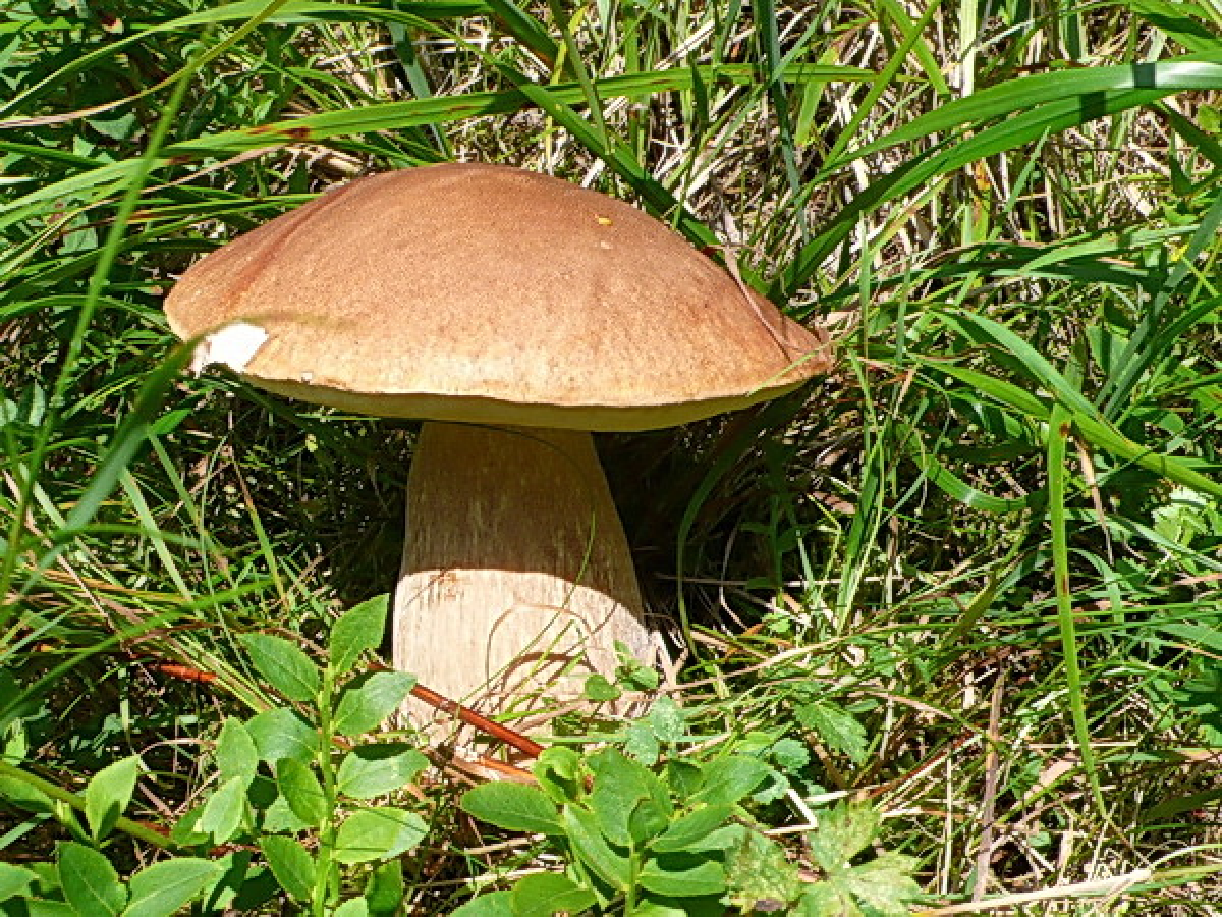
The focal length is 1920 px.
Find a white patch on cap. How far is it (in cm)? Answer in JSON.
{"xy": [229, 347], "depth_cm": 45.5}
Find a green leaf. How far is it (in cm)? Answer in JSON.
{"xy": [512, 807], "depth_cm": 40.5}
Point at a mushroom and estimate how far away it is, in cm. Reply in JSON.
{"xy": [495, 392], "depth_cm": 43.4}
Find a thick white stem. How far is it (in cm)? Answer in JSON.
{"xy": [512, 567], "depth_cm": 50.8}
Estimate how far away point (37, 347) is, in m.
0.576
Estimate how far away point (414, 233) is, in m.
0.465
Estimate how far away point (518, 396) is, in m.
0.435
